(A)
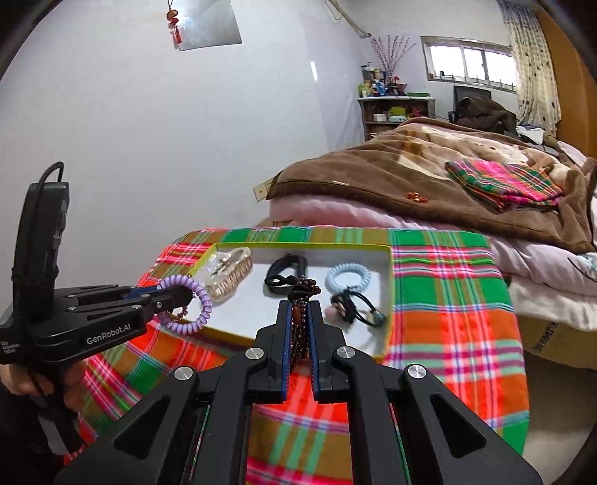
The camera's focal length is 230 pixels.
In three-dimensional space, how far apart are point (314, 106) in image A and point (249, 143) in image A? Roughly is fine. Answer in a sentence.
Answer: The real-world distance between point (314, 106) in image A and point (249, 143) in image A is approximately 0.67 m.
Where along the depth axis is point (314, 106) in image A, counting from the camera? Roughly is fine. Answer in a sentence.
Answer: The estimated depth of point (314, 106) in image A from the camera is 1.44 m.
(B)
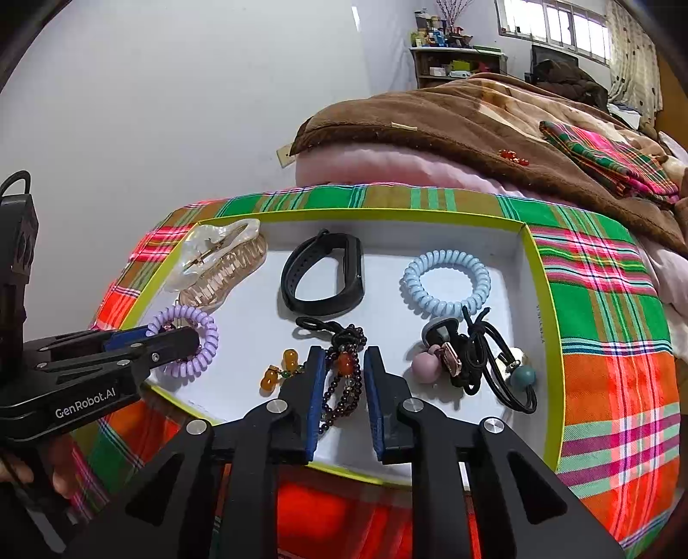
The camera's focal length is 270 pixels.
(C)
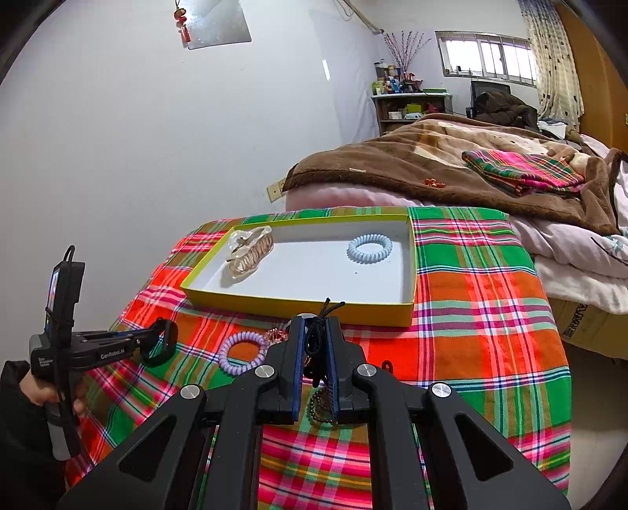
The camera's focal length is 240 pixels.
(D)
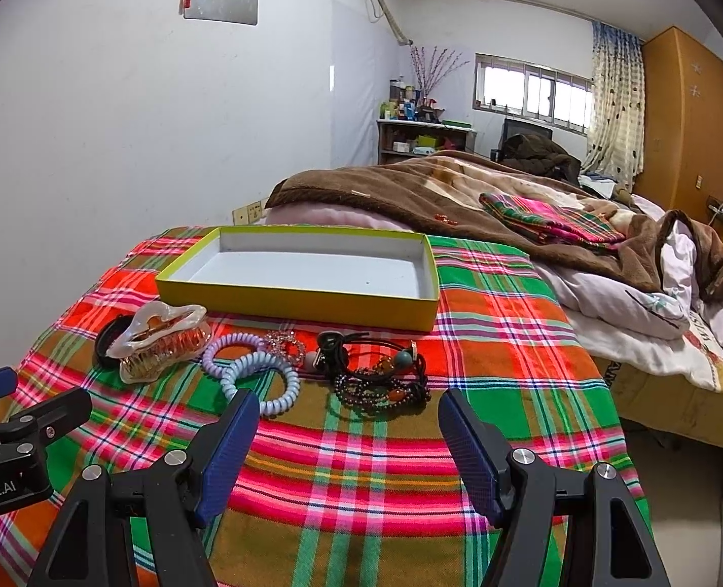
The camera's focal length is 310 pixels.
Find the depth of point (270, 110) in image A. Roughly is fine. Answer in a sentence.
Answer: The range from the camera to point (270, 110) in image A is 1.18 m.
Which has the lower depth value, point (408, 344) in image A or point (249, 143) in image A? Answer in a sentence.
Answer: Between point (408, 344) in image A and point (249, 143) in image A, the one that comes first in depth is point (408, 344) in image A.
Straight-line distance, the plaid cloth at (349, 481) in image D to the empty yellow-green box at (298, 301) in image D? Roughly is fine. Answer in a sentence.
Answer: Measured point to point, the plaid cloth at (349, 481) in image D and the empty yellow-green box at (298, 301) in image D are 0.15 m apart.
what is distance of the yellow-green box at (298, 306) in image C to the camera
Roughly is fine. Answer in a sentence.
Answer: The range from the camera to the yellow-green box at (298, 306) in image C is 0.22 m.
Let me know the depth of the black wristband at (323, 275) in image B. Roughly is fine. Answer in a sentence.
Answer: The black wristband at (323, 275) in image B appears at a camera distance of 0.18 m.
